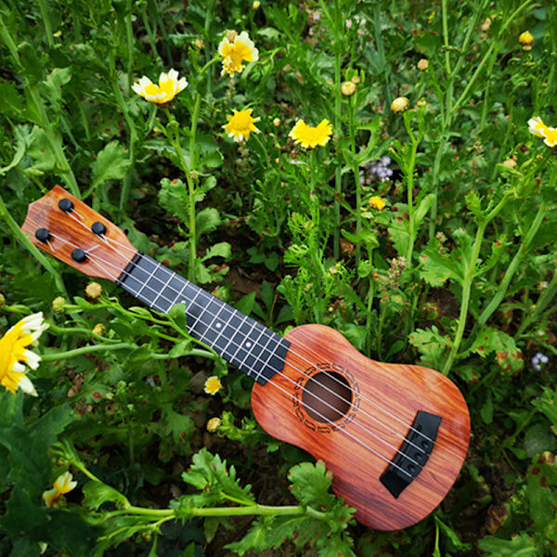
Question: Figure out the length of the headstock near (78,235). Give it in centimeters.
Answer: Roughly 9.3 cm at its longest.

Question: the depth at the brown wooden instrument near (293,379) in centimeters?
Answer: Close to 44.7 cm.

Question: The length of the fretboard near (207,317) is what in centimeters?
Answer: 14.8 cm, roughly.

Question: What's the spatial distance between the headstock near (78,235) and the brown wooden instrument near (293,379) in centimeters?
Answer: 20.9 cm or so.

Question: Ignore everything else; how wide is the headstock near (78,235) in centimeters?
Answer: It's about 4.7 cm across.

